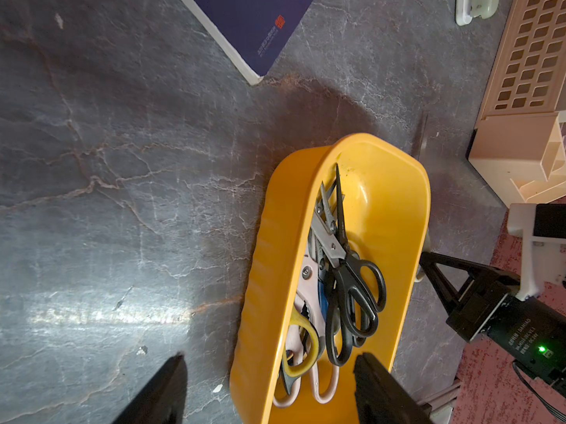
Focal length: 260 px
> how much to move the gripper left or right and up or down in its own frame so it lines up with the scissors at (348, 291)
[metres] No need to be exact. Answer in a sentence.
Aligning the claw with the scissors at (348, 291) in the gripper frame takes 0.07 metres to the right and 0.08 metres down.
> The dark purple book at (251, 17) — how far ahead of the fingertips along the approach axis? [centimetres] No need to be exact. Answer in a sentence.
The approach depth from the fingertips to the dark purple book at (251, 17) is about 14 centimetres.
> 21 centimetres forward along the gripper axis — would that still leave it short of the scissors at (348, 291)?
no
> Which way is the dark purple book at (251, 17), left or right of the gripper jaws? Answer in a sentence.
To grasp the dark purple book at (251, 17), the jaws have to slide left.
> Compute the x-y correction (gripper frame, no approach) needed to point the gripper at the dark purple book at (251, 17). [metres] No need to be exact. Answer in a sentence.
The alignment correction needed for the dark purple book at (251, 17) in the tool frame is 0.01 metres to the left and 0.12 metres up.
